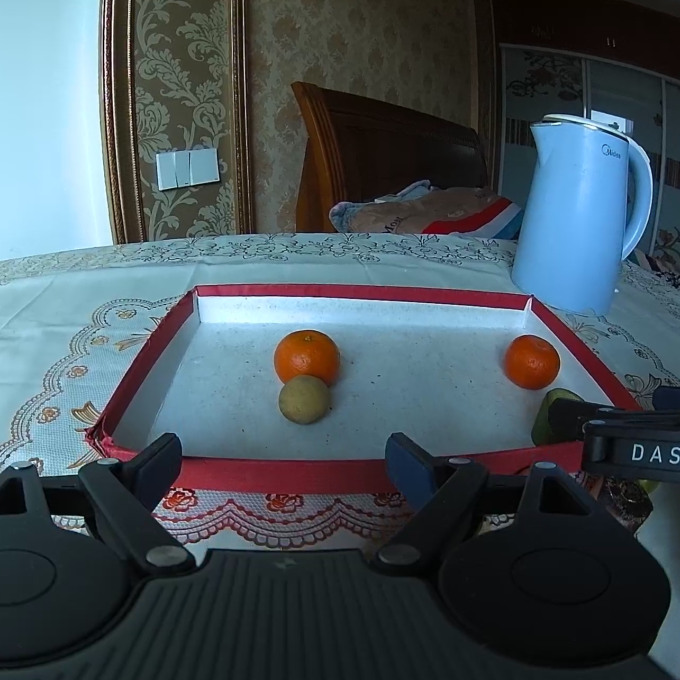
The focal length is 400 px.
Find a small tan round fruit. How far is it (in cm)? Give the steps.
Pixel: (305, 400)
Endpoints: (278, 400), (331, 400)
Apparent size = 331 − 278 = 53 px
True size ≈ 3.1 cm
Distance = focal length × true size ÷ apparent size = 400 × 3.1 ÷ 53 = 23.4 cm
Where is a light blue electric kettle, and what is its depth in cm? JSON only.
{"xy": [577, 215], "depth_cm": 34.3}
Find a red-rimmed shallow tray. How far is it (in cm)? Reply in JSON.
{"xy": [268, 475], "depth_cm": 17.4}
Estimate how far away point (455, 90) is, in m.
1.922
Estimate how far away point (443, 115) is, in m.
1.879
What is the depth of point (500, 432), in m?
0.218
